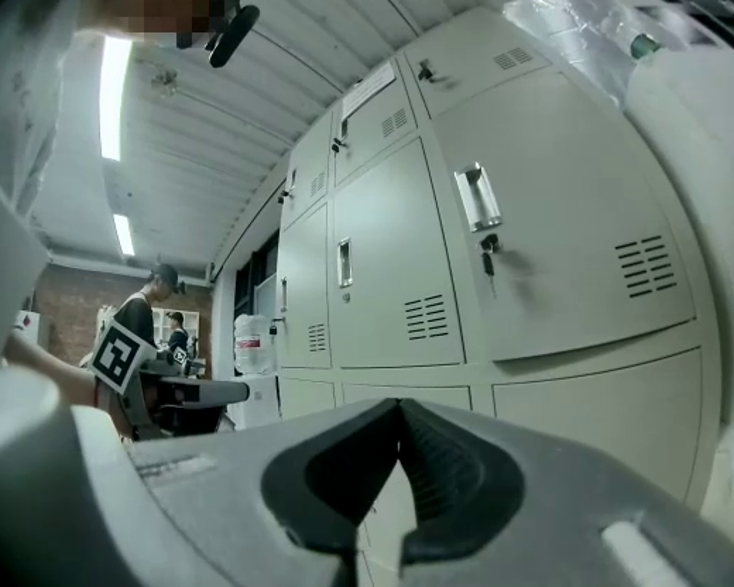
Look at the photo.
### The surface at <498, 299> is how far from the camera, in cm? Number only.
22.6

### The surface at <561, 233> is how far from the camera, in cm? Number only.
18.2

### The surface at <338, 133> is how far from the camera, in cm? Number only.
59.3

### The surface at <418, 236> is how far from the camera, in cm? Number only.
33.7

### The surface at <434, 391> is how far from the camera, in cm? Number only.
28.9

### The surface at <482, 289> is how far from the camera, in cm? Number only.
24.2

